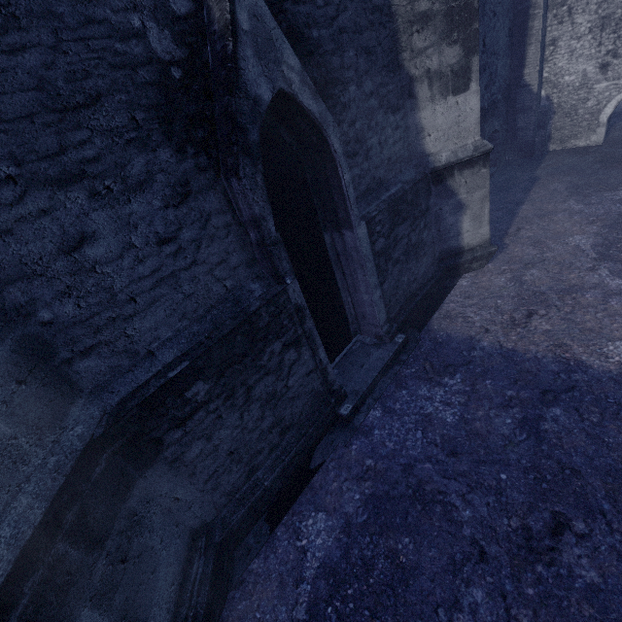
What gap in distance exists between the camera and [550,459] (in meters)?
3.50

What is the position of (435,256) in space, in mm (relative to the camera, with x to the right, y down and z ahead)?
(2602, -1144, 6480)

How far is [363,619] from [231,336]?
2975 millimetres

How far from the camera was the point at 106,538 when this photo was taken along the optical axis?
2.41m

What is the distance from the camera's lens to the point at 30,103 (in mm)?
2096

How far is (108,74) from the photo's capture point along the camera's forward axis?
2.36 meters

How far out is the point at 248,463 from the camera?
3.77m

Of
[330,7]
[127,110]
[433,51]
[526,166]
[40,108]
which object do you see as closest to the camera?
[40,108]

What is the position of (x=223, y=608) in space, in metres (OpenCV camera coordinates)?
(-0.92, 3.11, 3.24)

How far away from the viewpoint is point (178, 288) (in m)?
3.03

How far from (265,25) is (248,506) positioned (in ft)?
16.8

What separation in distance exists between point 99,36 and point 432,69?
4.81 meters

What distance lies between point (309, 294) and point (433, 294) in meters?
3.04

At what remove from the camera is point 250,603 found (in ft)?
10.8

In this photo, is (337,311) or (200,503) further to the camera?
(337,311)

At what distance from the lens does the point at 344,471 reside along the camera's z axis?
4.12m

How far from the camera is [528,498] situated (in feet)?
10.8

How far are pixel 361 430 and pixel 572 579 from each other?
2.47 m

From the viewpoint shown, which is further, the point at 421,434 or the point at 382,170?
the point at 382,170

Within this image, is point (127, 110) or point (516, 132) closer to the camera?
point (127, 110)

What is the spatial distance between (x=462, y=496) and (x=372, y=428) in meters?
1.35

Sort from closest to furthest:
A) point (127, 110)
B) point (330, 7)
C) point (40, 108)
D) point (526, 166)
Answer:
point (40, 108) → point (127, 110) → point (330, 7) → point (526, 166)

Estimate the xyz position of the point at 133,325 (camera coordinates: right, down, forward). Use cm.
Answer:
(-160, 13, 280)
